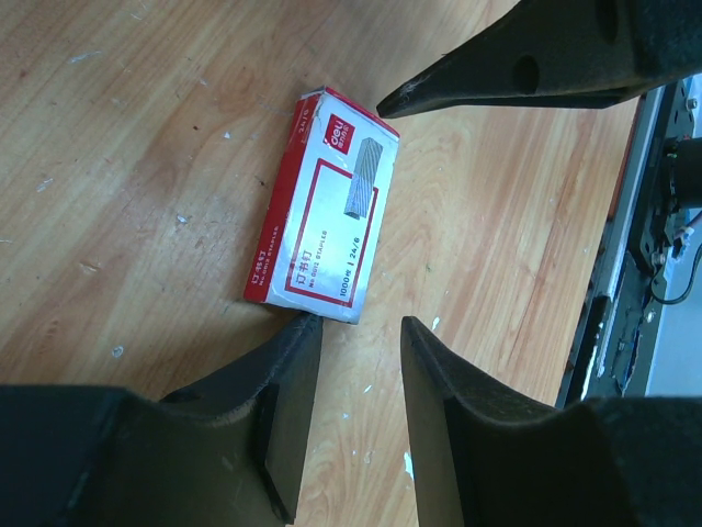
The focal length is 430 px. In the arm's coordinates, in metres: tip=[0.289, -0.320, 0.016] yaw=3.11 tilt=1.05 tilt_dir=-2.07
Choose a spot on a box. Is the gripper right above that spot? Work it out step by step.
Box: at (313, 260)
Where the gripper would land: (355, 320)
Error right in the picture ≈ -0.022 m
Error up in the picture ≈ 0.020 m
Picture right, in the arm's axes = (cos(yaw), sin(yaw)) = (cos(3.11), sin(3.11)) = (-1.000, 0.032)
Picture up, in the arm's axes = (-sin(yaw), cos(yaw)) = (-0.032, -1.000)
Move = error right × picture right + error up × picture up = -0.022 × (-1.000, 0.032) + 0.020 × (-0.032, -1.000) = (0.021, -0.021) m
Goal = tip + move = (0.289, -0.320) + (0.021, -0.021) = (0.310, -0.341) m
Length of the move = √(0.021² + (-0.021)²) = 0.030 m
Lined up (within 0.02 m)? 0.030 ≥ 0.02, so no
